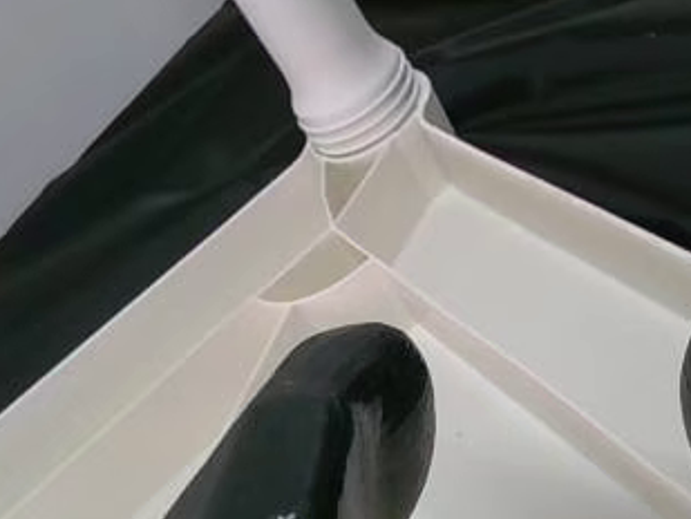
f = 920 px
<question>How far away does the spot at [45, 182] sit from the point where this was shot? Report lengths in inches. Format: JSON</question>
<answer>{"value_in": 22.6}</answer>
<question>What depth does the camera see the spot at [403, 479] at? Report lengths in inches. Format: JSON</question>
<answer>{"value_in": 3.6}</answer>
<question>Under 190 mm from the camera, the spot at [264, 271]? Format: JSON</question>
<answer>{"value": false}</answer>
